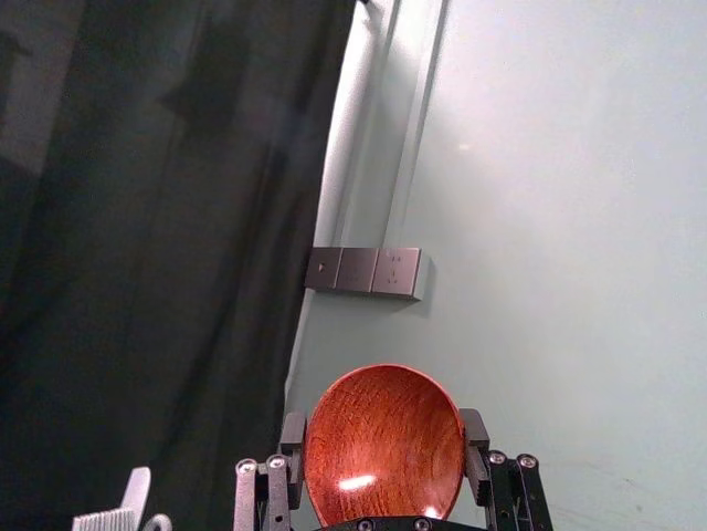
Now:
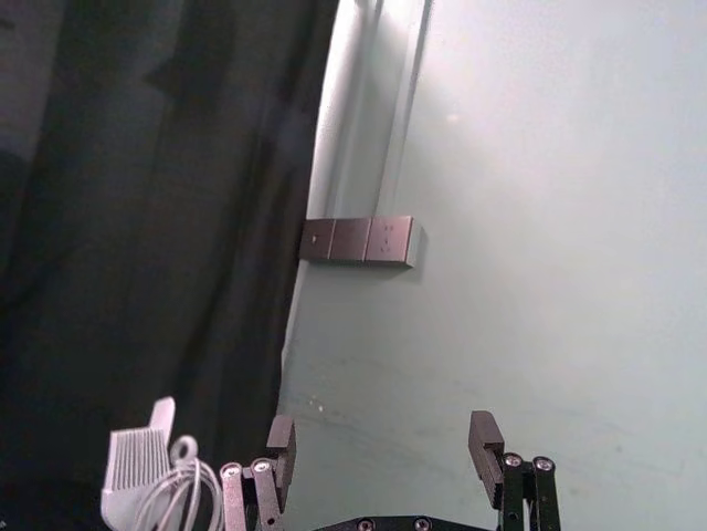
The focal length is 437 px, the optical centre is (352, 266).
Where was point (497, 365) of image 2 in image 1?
[507, 408]
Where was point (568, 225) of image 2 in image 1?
[583, 262]
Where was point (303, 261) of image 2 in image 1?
[309, 290]
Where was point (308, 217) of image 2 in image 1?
[315, 245]
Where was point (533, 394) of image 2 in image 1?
[544, 441]
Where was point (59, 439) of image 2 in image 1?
[52, 471]
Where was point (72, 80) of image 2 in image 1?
[80, 107]
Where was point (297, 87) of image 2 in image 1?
[307, 113]
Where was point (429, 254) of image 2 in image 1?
[437, 288]
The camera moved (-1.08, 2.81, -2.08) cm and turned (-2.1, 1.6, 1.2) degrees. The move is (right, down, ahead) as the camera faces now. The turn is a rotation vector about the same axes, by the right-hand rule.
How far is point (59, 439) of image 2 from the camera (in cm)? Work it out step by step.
Match in image 1: (52, 471)
Lens distortion: small
Without the rotation = (52, 471) rotated by (2.1, -1.6, -1.2) degrees = (43, 462)
Parallax in y = 462 - 439 = 23 px
Pixels from centre = 462 - 266 = 196 px
Depth = (focal length * move down - pixels from centre * move ahead) / parallax = (437 * 2.81 - 196 * (-2.08)) / 23 = (1227.97 - (-407.68)) / 23 = 1635.65 / 23 = 71.1 cm
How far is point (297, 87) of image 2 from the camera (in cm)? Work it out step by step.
Match in image 1: (307, 113)
Lens distortion: small
Without the rotation = (307, 113) rotated by (2.1, -1.6, -1.2) degrees = (291, 95)
Parallax in y = 95 - 87 = 8 px, too small to triangulate
Depth by eye ≈ 96.3 cm
